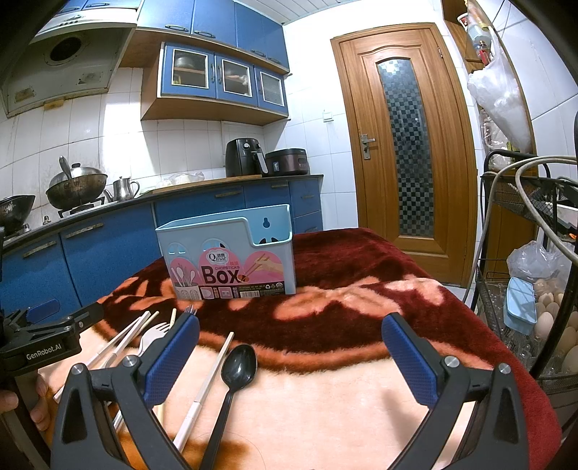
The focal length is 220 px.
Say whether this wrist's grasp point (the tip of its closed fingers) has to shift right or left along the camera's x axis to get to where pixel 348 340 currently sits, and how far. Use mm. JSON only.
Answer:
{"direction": "right", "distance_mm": 50}

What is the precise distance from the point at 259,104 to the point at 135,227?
1.184 metres

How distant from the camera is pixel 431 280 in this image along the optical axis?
0.249 m

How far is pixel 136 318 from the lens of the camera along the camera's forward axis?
0.243 m

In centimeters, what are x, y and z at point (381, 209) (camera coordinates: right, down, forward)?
(63.2, -28.4, 141.7)

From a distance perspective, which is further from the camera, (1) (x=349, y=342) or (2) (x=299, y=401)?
(1) (x=349, y=342)

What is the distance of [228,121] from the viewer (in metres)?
1.449

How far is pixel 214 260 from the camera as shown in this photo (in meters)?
0.271

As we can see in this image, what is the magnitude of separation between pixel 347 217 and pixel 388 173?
0.453 metres

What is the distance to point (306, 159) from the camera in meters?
1.549

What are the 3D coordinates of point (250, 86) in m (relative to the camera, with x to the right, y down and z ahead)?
(-0.266, -1.125, 1.199)

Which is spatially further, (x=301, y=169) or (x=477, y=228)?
(x=301, y=169)

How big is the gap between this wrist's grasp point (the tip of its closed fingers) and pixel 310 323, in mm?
94

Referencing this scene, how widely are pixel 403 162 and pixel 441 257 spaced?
2.237ft

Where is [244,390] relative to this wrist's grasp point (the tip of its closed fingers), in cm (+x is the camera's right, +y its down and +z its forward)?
(-3.4, 6.5, 0.8)

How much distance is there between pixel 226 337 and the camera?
201 mm

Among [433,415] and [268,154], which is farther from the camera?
[268,154]

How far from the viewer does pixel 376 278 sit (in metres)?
0.310

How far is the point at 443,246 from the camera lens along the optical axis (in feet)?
3.981

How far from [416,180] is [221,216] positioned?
1.351m

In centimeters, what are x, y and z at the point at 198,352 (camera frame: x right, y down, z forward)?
(-8.5, 9.5, 18.0)

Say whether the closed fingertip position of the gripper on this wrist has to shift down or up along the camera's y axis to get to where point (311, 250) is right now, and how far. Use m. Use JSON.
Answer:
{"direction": "up", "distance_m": 0.038}

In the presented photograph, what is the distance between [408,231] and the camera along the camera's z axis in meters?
1.353

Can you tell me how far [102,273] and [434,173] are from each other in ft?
5.707

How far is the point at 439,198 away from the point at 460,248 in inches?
13.89

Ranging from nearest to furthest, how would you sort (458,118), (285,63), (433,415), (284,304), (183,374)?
(433,415)
(183,374)
(284,304)
(458,118)
(285,63)

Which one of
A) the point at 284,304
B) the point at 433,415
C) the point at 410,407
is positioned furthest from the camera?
the point at 284,304
